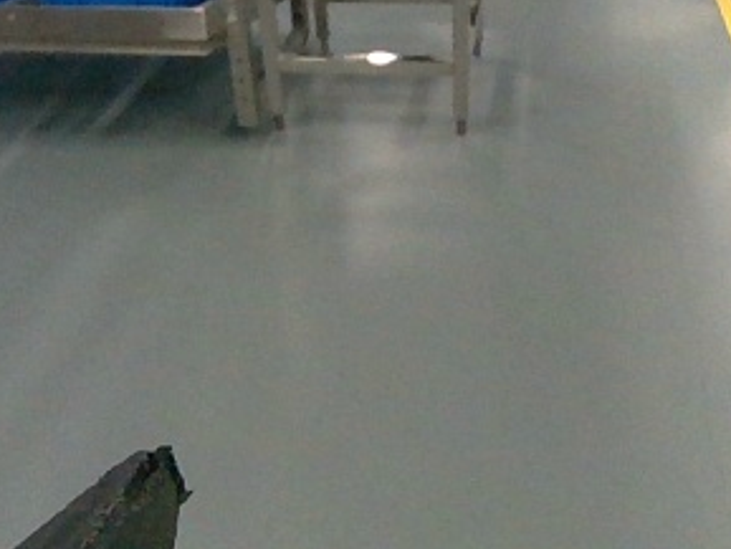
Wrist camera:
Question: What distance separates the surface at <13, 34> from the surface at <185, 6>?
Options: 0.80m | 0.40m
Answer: 0.40m

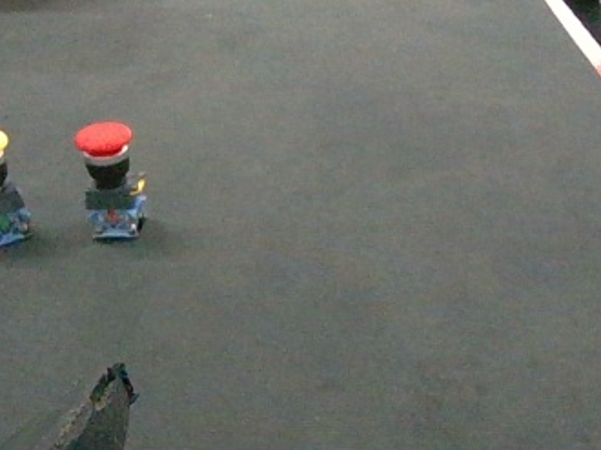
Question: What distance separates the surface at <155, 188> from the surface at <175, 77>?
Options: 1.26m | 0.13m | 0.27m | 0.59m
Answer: 0.27m

